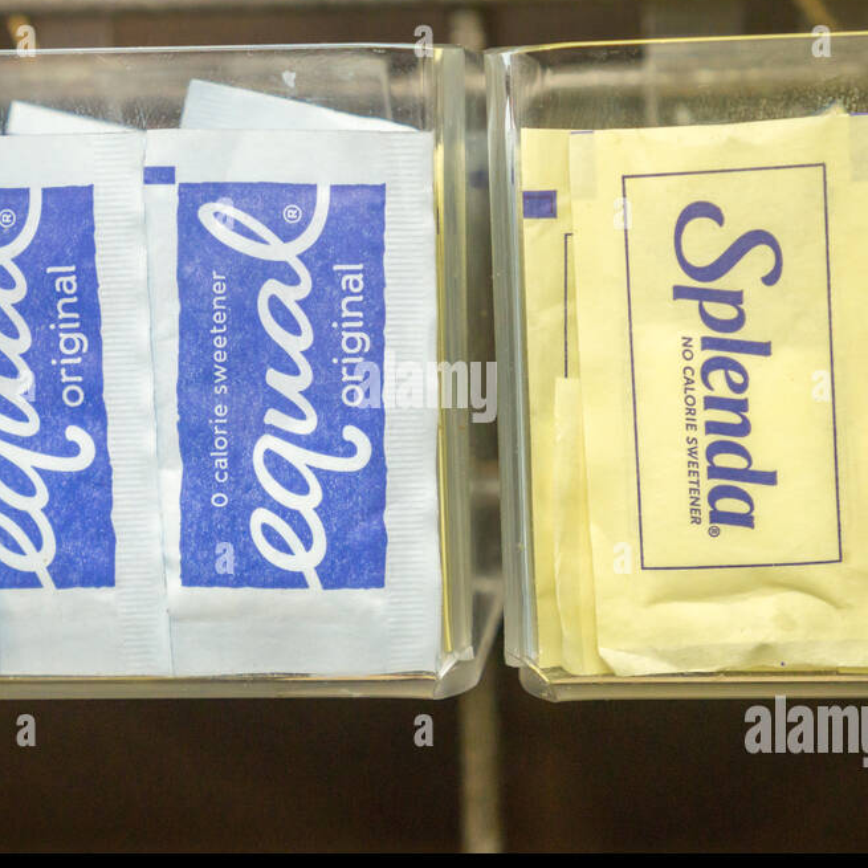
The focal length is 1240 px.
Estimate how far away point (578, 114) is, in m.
0.148
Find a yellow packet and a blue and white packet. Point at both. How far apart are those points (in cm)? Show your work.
Yellow packet: pixel (736, 395), depth ≈ 14.2 cm
Blue and white packet: pixel (294, 399), depth ≈ 14.3 cm
Difference in the image plane ≈ 5.1 cm
Depth difference = 14.3 − 14.2 = 0.1 cm
Distance = √(difference in the image plane² + depth difference²) = √(5.1² + 0.1²) = 5.1 cm
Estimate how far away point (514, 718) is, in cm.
17.6
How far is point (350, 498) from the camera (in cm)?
14.4
